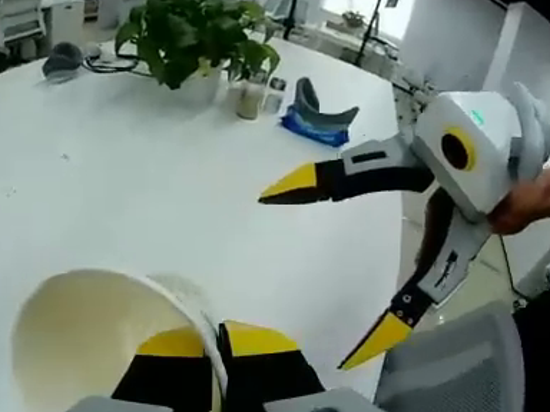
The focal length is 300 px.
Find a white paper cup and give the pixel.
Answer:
[98, 339]

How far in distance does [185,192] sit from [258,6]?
0.490 m

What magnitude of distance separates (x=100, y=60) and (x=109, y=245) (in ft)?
2.562

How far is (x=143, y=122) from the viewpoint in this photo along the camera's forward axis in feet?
1.973

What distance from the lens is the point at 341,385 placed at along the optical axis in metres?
0.321

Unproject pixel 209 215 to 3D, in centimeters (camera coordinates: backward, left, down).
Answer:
(-46.3, 10.1, 1.5)

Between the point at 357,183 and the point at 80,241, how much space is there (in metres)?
0.351

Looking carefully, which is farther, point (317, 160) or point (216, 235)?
point (317, 160)

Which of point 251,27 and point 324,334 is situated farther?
point 251,27

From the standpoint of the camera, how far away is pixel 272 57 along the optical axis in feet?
2.348

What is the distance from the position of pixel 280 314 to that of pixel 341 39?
3406 millimetres

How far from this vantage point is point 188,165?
21.19 inches

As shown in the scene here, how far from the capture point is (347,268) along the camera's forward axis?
0.469m

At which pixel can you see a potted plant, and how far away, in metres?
[191, 32], 0.544 metres

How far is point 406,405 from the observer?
0.308 metres

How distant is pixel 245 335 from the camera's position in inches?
3.78

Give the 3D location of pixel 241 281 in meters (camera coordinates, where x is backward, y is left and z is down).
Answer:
(-0.394, 0.042, 0.100)

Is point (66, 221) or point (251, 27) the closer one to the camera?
point (66, 221)

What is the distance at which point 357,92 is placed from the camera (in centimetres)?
125.9
